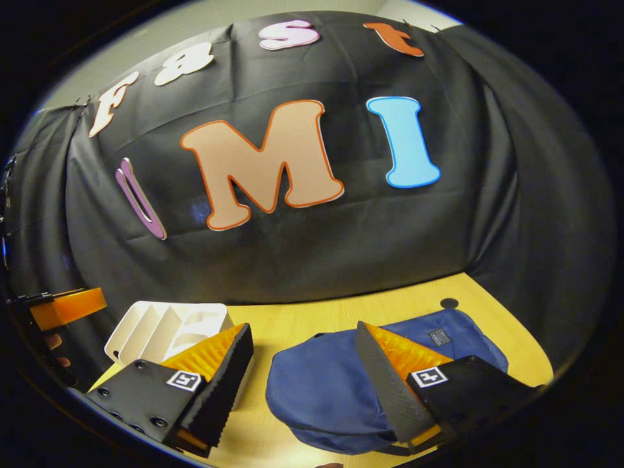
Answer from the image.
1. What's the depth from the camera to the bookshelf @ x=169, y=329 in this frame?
34.6 cm
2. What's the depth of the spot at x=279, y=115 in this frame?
40.0 cm
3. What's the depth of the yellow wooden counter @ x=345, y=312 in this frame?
48.1 cm
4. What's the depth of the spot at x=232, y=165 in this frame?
43.0 cm
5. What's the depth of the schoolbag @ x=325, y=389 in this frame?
22.7 cm
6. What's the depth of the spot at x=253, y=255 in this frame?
51.1 cm
